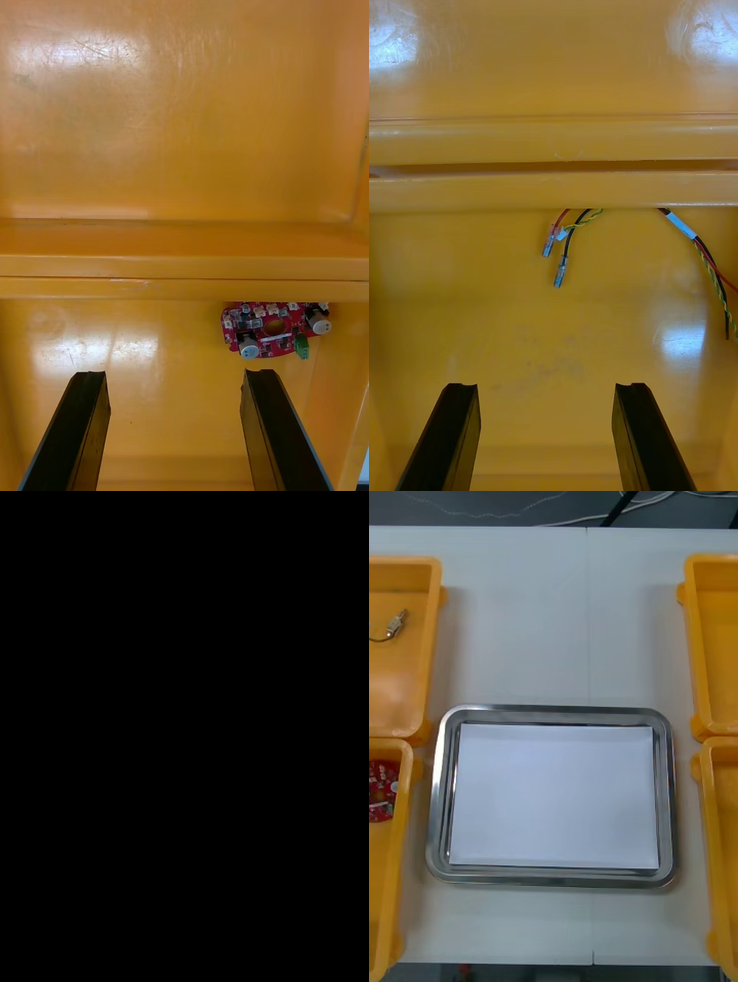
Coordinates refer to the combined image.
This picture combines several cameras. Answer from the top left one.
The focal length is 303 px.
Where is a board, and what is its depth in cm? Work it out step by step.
Location: (272, 330)
Edges: (223, 330), (329, 330)
Size in the image = 329 − 223 = 106 px
Real size ≈ 8.7 cm
Depth = focal length × real size ÷ size in the image = 303 × 8.7 ÷ 106 = 24.9 cm
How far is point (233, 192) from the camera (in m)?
0.235
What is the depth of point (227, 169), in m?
0.229
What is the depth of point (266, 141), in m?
0.223
